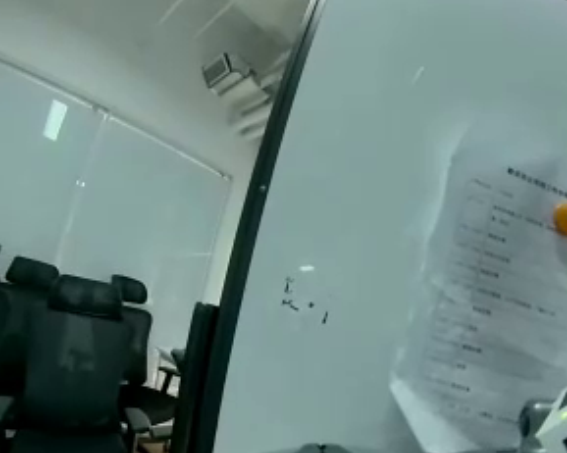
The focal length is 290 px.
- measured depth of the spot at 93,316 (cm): 126.2
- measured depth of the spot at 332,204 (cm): 26.5
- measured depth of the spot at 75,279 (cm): 129.9
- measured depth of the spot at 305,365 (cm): 22.4
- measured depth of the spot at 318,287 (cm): 24.3
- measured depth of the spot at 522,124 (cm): 24.8
